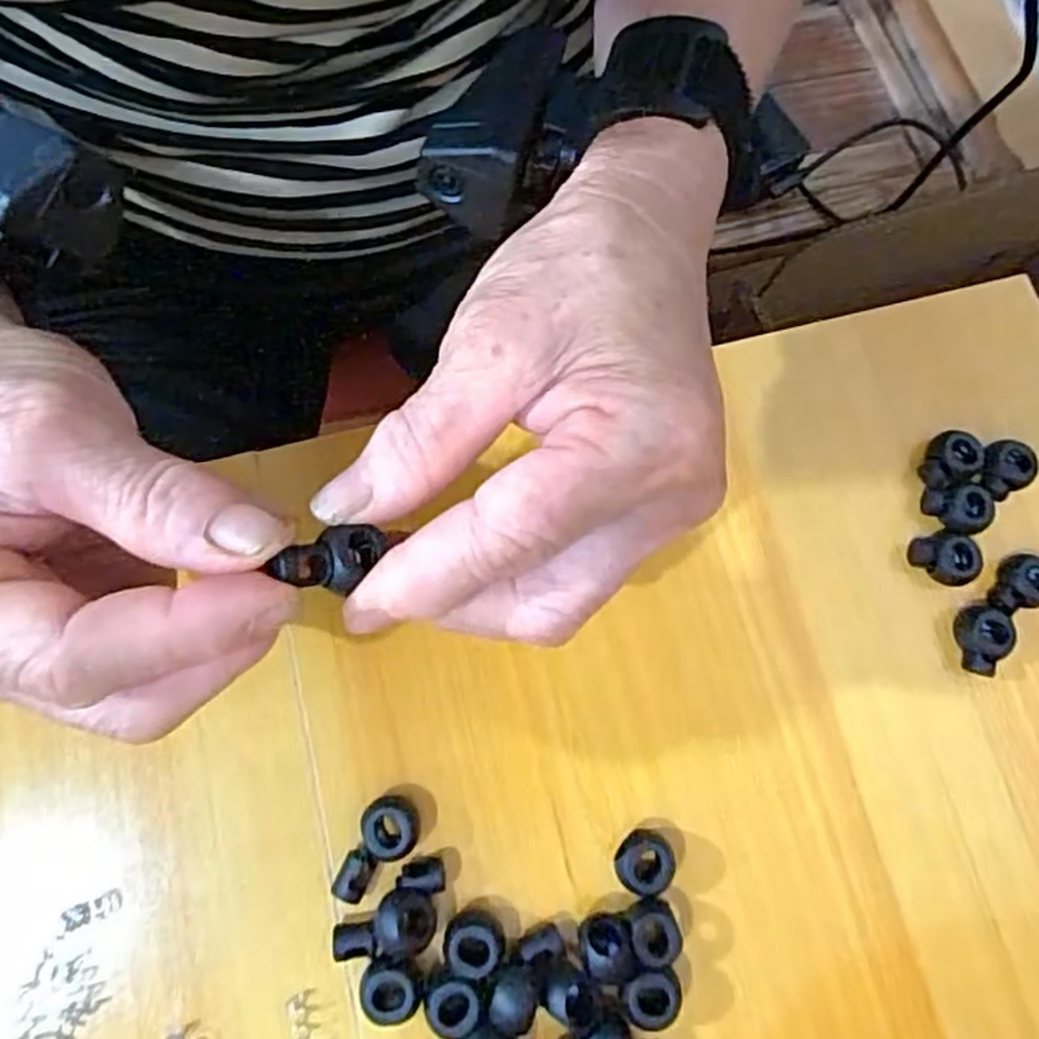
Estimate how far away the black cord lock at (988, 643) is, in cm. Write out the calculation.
Edges: (984, 601), (984, 676)
True span: about 2.5 cm
Span in the image = 676 - 601 = 75 px
Focal length: about 810 px
Distance = focal length * true span / span in the image = 810 * 2.5 / 75 = 27.0 cm
